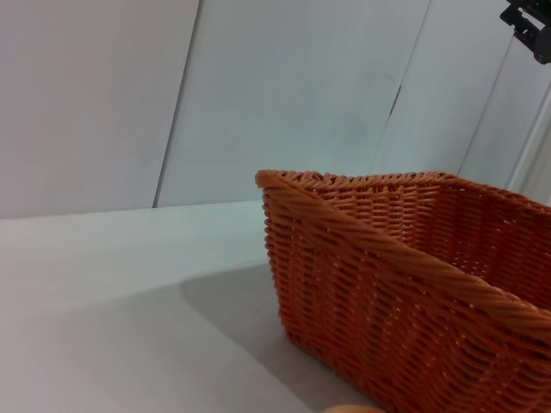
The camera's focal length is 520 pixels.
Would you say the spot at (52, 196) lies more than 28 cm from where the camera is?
Yes.
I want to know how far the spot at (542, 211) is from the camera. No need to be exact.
50 cm.
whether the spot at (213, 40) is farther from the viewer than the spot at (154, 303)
Yes.
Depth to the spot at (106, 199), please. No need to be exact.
54 cm.
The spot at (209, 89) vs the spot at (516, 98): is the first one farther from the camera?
No.
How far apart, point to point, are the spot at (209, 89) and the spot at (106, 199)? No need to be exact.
16 cm.
